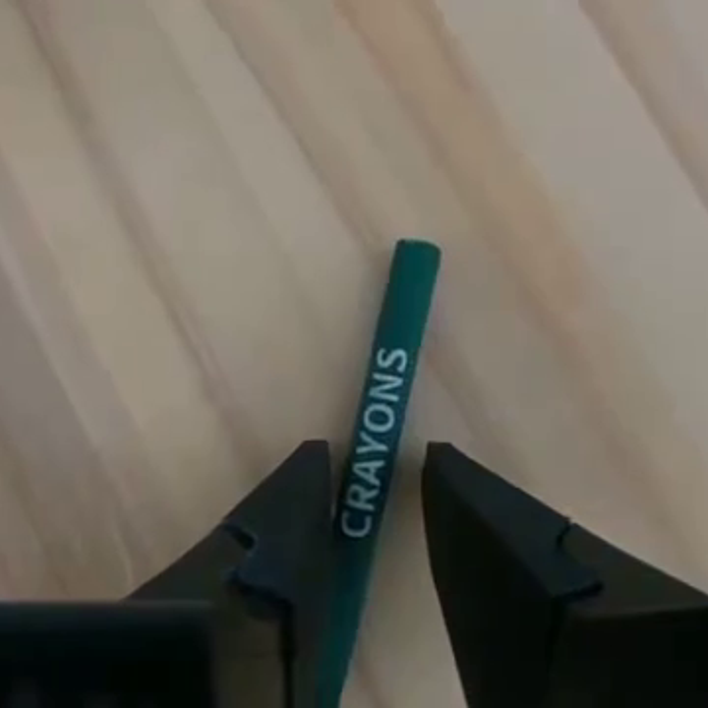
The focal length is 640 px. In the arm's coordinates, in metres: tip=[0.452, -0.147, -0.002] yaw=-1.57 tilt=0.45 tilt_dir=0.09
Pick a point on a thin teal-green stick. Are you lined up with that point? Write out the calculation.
Thin teal-green stick: at (415, 258)
Where the gripper would land: (381, 466)
Error right in the picture ≈ 0.005 m
Error up in the picture ≈ 0.033 m
Picture right, in the arm's axes = (cos(yaw), sin(yaw)) = (cos(-1.57), sin(-1.57)) = (0.001, -1.000)
Picture up, in the arm's axes = (-sin(yaw), cos(yaw)) = (1.000, 0.001)
Move = error right × picture right + error up × picture up = 0.005 × (0.001, -1.000) + 0.033 × (1.000, 0.001) = (0.033, -0.005) m
New position = tip + move = (0.452, -0.147) + (0.033, -0.005) = (0.485, -0.152) m
Distance to move = √(0.033² + (-0.005)²) = 0.033 m
Lined up (within 0.02 m)? 0.033 ≥ 0.02, so no
